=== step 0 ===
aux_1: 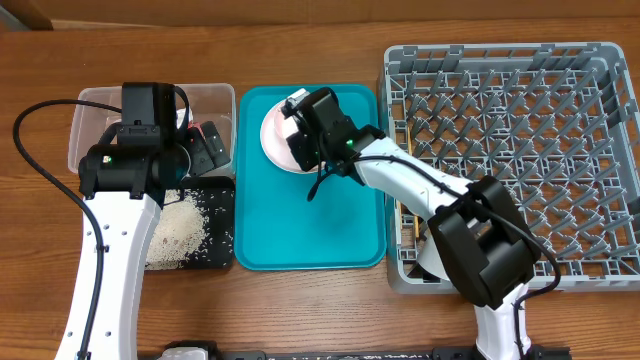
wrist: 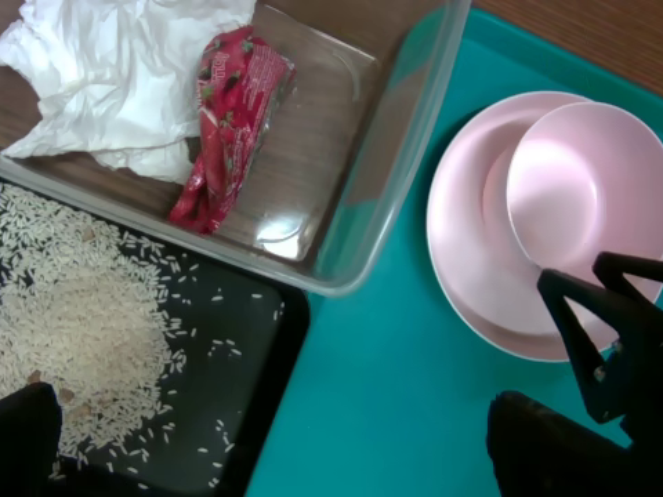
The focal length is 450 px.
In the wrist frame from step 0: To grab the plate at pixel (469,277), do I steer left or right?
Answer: right
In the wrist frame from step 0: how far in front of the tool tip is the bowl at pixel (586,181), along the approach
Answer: 24.8 cm
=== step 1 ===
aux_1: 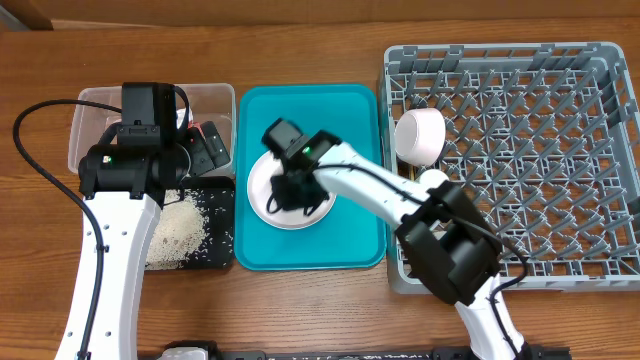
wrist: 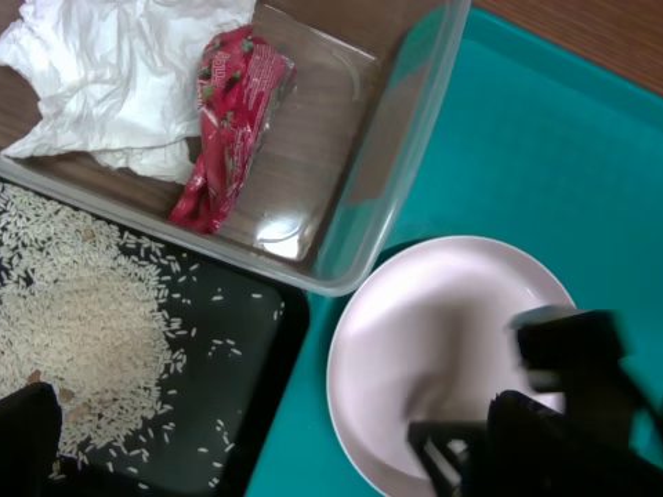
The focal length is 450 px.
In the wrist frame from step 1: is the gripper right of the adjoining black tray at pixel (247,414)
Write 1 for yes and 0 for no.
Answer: 1
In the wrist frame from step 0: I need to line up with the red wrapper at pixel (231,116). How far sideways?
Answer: left by 2.5 cm
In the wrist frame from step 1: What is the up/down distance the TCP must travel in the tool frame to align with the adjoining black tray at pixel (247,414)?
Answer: down by 16.0 cm
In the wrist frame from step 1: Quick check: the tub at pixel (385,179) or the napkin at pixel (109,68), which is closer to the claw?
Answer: the tub
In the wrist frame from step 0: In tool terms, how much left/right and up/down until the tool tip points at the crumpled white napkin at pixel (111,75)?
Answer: left by 9.6 cm, then up by 4.9 cm
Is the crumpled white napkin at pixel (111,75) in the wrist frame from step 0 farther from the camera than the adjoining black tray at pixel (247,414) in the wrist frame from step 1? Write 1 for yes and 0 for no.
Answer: 0
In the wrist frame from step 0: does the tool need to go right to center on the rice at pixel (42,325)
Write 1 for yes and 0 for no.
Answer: 0
